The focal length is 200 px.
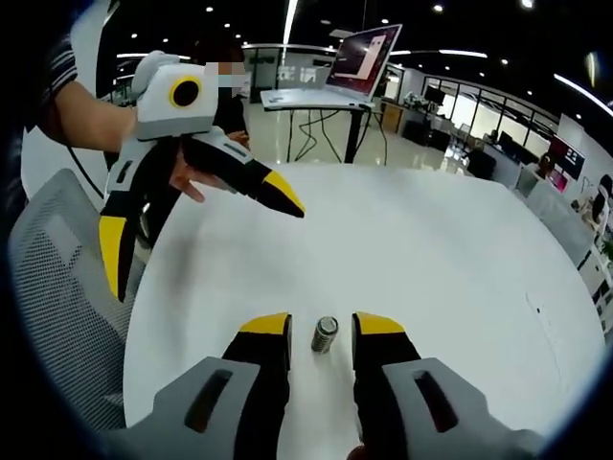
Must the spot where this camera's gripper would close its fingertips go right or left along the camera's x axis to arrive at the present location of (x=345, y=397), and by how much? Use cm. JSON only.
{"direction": "right", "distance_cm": 2.1}

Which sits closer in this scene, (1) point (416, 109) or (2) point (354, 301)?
(2) point (354, 301)

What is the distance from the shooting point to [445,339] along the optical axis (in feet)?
0.523

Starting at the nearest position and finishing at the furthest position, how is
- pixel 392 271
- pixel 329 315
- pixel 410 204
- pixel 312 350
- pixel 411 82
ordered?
pixel 312 350
pixel 329 315
pixel 392 271
pixel 410 204
pixel 411 82

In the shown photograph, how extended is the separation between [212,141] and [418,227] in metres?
0.317

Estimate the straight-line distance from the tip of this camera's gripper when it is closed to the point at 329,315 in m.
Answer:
0.064

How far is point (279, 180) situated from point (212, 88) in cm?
10.7

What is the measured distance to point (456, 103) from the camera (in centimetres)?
363.2

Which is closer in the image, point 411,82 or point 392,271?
point 392,271

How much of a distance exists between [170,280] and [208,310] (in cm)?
6.8

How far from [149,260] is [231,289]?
0.134 meters

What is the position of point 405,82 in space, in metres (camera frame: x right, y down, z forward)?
(2.523, -3.981, 4.152)

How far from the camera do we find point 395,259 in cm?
24.9

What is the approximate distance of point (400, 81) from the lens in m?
4.155

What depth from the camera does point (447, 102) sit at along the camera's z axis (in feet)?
12.443

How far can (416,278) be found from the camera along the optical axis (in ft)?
0.740

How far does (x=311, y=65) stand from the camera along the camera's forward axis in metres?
4.085

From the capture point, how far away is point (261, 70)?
13.253 feet

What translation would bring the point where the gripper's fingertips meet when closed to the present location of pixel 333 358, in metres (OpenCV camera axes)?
(0.013, 0.053, 0.024)

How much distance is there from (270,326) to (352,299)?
12.7 centimetres

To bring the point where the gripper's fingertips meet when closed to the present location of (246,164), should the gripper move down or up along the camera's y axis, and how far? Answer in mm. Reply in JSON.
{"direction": "up", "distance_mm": 118}

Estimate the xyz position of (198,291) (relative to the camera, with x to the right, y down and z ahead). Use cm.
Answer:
(-12.4, 7.0, 18.4)

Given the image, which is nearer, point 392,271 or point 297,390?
point 297,390

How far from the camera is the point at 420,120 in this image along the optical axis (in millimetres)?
3998

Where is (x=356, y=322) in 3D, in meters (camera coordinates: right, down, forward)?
(0.022, 0.049, 0.095)

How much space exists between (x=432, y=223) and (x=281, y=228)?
0.858ft

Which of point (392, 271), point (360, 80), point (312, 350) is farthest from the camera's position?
point (360, 80)
